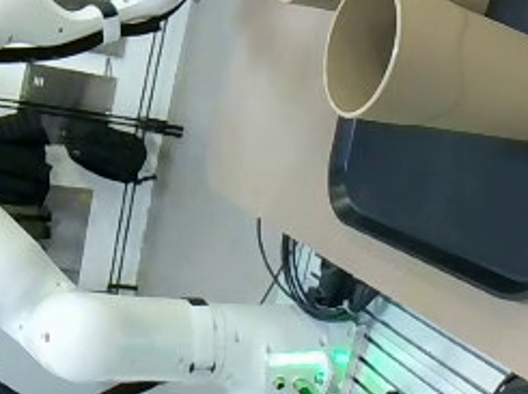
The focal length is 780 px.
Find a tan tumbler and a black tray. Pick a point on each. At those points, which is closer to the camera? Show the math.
Tan tumbler: pixel (414, 59), depth ≈ 41.2 cm
Black tray: pixel (485, 209), depth ≈ 57.1 cm
Depths: 41.2 < 57.1
Closer to the camera: tan tumbler
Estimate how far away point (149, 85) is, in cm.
429.8
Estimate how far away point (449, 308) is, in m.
0.601
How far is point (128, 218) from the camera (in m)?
4.359
